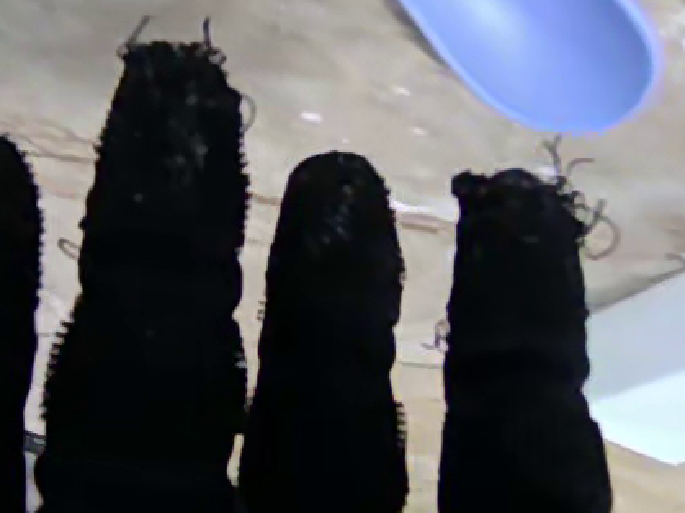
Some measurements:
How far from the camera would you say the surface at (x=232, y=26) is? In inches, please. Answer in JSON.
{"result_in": 7.6}
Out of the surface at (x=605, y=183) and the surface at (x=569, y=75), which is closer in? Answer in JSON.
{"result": "surface at (x=569, y=75)"}
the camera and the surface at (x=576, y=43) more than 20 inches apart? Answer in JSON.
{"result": false}
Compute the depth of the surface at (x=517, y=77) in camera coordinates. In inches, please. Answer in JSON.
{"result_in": 7.1}
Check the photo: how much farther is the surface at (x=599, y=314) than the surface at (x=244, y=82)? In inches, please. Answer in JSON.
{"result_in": 2.9}
